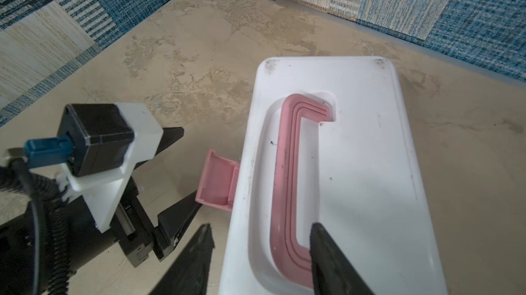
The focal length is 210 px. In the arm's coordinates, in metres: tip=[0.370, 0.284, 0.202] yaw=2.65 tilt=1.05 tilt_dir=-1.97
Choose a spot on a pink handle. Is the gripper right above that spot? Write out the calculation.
Pink handle: pixel (291, 257)
Where the gripper would land: (269, 246)
Gap right in the picture ≈ 0.013 m
Gap up in the picture ≈ -0.005 m
Picture right, in the arm's axes = (cos(yaw), sin(yaw)) = (cos(2.65), sin(2.65)) = (-0.882, 0.472)
Picture up, in the arm's axes = (-sin(yaw), cos(yaw)) = (-0.472, -0.882)
Move = gap right × picture right + gap up × picture up = 0.013 × (-0.882, 0.472) + (-0.005) × (-0.472, -0.882) = (-0.009, 0.011) m
New position = tip + move = (0.370, 0.284) + (-0.009, 0.011) = (0.361, 0.295) m
Distance to move = √((-0.009)² + 0.011²) = 0.014 m
Lined up (within 0.02 m)? 0.014 < 0.02, so yes
